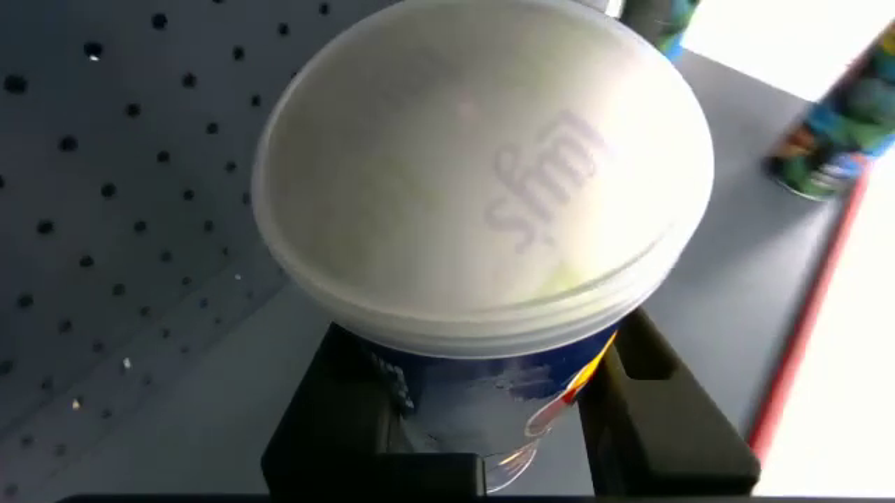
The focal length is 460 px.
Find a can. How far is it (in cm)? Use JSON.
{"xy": [481, 182], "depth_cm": 6.4}
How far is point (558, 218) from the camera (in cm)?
6.2
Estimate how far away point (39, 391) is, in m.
0.227
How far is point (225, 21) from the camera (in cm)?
20.5
